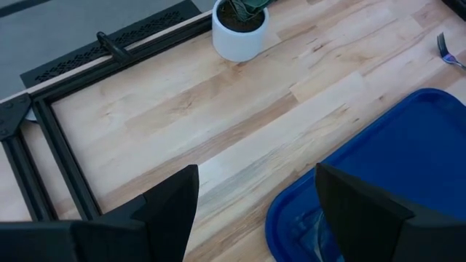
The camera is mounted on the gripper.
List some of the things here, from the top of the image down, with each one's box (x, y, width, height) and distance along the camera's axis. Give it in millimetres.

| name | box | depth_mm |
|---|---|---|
| white plant pot | [212, 0, 57, 62] | 420 |
| green potted plant | [212, 0, 63, 62] | 404 |
| black plastic object | [20, 0, 181, 88] | 793 |
| black metal frame | [0, 15, 211, 206] | 345 |
| black plastic object | [96, 31, 35, 33] | 405 |
| metal fork | [437, 33, 29, 37] | 507 |
| blue tray | [266, 89, 200, 173] | 427 |

